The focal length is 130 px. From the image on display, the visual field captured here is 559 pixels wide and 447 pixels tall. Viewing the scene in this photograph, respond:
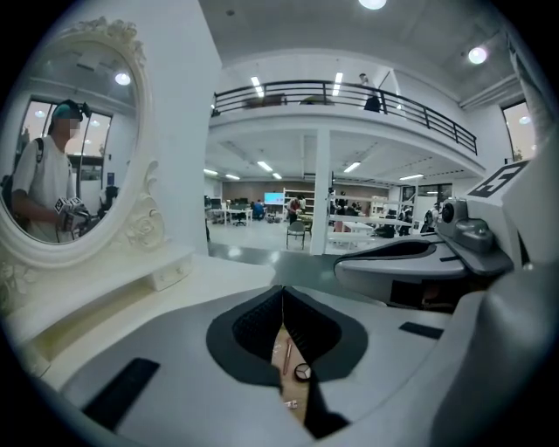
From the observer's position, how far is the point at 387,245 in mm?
115

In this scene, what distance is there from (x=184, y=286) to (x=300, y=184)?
4.407 metres

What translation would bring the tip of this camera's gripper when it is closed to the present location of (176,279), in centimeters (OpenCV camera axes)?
(-36.0, 14.2, 24.7)

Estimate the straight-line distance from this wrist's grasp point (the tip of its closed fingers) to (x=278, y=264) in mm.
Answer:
2337

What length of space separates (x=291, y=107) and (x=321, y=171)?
4.404ft

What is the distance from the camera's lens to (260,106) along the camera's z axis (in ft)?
7.480

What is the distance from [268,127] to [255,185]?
8.262 feet

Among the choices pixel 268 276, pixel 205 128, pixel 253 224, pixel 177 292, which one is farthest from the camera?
pixel 253 224

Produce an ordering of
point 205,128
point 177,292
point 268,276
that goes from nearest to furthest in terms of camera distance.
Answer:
point 177,292, point 268,276, point 205,128

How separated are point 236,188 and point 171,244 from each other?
462.9 cm

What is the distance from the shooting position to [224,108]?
238.1cm

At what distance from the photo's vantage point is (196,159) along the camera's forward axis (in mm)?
596

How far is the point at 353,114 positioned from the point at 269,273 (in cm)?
282.2

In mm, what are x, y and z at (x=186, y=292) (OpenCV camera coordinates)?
(-292, 216, 328)

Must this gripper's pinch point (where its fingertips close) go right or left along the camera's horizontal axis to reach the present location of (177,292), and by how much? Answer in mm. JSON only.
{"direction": "left", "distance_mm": 326}

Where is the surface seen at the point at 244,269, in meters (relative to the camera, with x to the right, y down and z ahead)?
(-0.149, 0.191, 0.505)

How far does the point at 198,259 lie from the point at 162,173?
0.400 metres

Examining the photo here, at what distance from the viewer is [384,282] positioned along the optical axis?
0.072m

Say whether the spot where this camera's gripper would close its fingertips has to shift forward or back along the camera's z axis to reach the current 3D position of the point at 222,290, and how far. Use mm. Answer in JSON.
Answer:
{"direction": "forward", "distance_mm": 255}

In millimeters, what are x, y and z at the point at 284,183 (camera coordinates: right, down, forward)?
(108, -1325, 4450)

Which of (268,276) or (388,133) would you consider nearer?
(268,276)

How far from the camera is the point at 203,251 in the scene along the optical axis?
0.730 m

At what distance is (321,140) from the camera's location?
209.7cm

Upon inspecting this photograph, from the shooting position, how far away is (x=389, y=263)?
0.078 metres

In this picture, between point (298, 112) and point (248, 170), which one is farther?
point (248, 170)

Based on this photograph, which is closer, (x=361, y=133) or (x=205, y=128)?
(x=205, y=128)

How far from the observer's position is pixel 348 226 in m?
3.355
